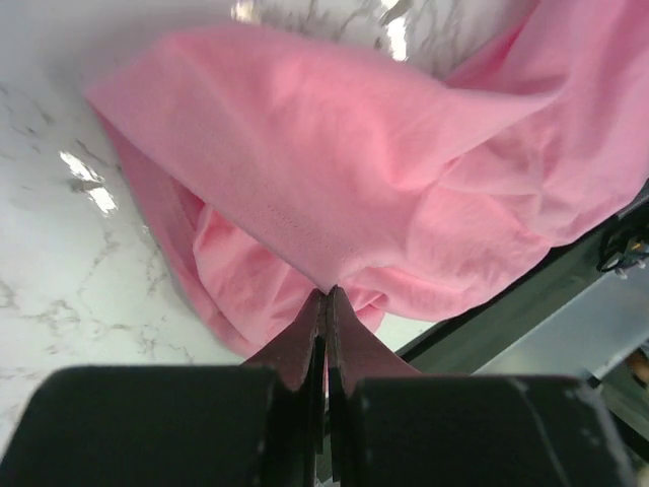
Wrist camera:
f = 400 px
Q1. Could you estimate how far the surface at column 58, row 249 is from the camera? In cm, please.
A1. 19.1 centimeters

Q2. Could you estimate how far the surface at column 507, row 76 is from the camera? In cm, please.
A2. 24.8 centimeters

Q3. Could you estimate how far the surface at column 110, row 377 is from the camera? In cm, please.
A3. 3.3 centimeters

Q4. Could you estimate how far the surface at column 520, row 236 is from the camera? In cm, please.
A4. 39.5 centimeters

